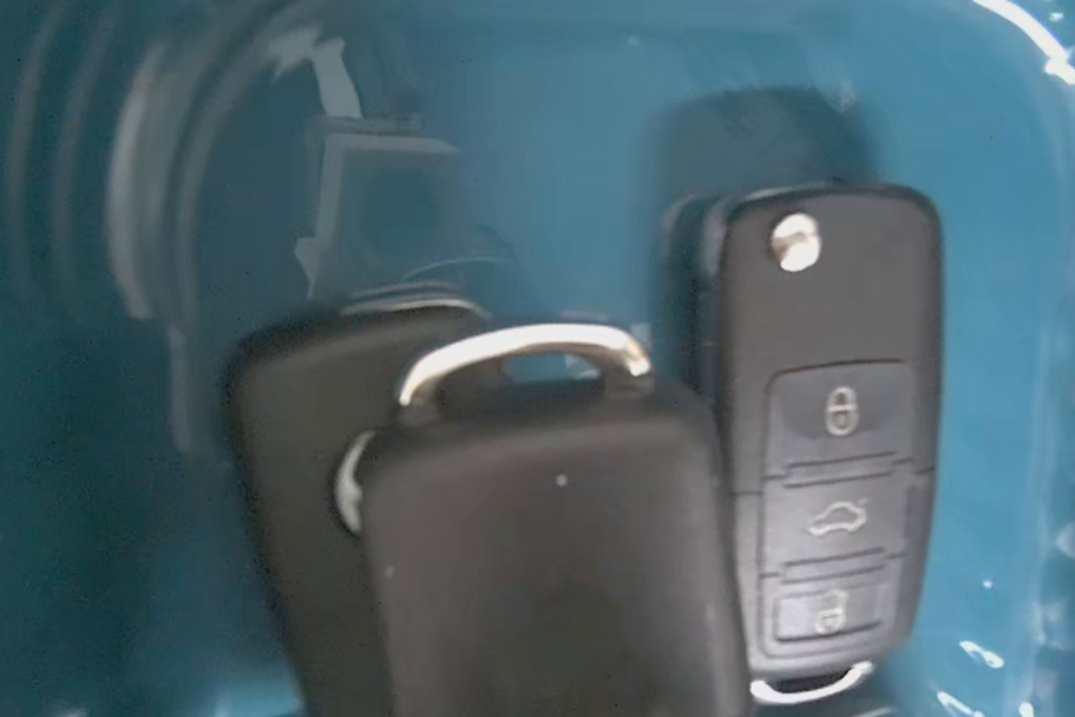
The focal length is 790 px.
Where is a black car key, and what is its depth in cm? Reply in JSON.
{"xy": [823, 324], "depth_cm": 9.7}
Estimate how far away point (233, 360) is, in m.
0.090
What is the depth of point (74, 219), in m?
0.087
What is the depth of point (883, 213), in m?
0.095
